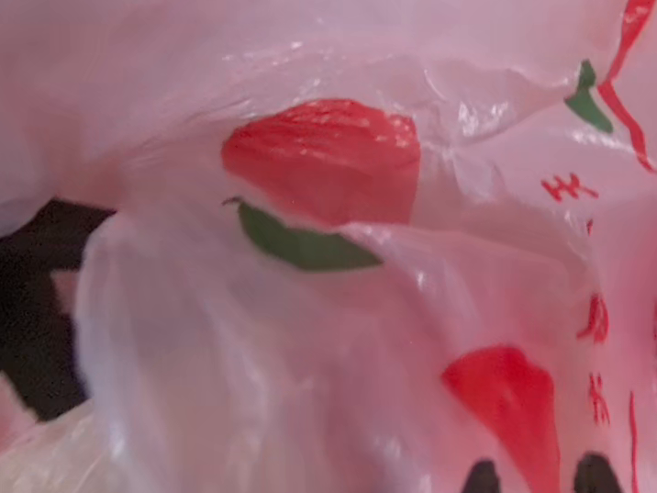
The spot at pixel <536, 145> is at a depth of 0.162 m.
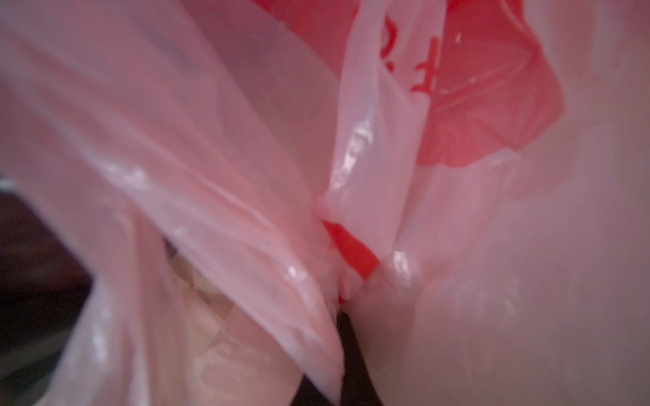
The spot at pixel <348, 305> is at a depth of 0.102 m.
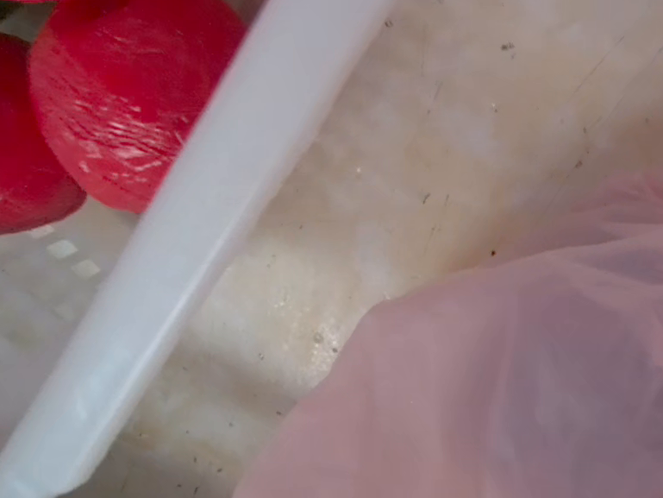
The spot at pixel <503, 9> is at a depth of 0.178 m.
